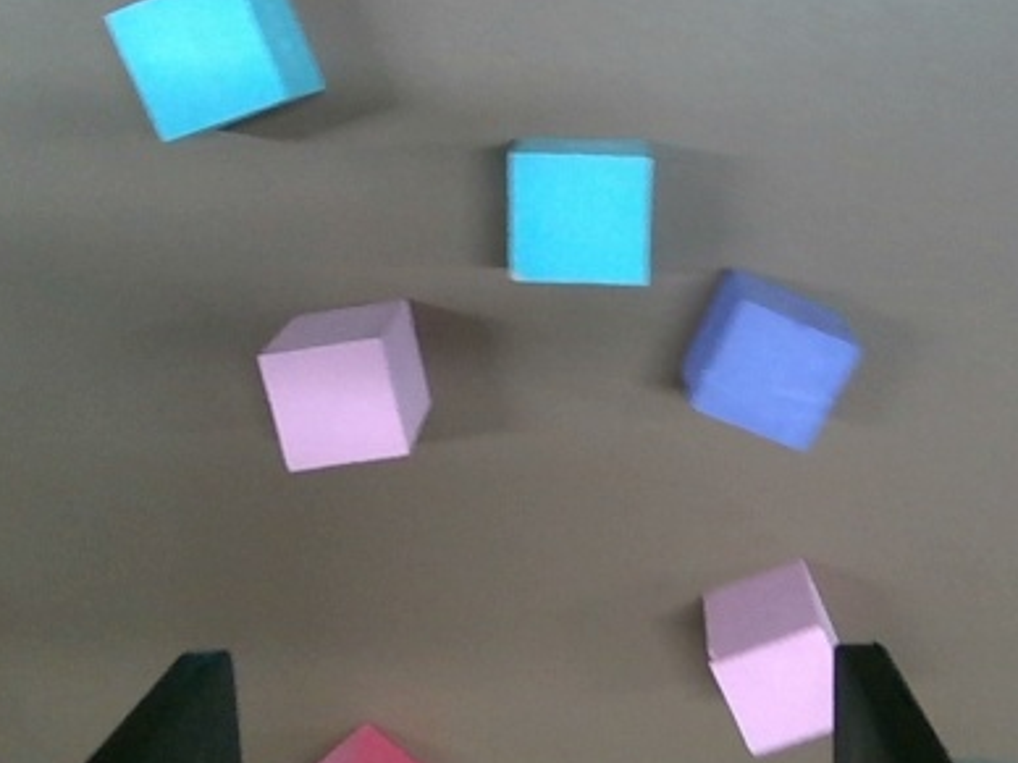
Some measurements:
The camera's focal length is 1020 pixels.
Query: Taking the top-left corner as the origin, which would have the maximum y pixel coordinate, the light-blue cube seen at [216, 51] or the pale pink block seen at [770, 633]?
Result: the pale pink block
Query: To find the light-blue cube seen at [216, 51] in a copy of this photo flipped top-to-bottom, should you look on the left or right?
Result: left
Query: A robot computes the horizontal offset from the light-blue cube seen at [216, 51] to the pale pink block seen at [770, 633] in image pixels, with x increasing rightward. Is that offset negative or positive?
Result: positive
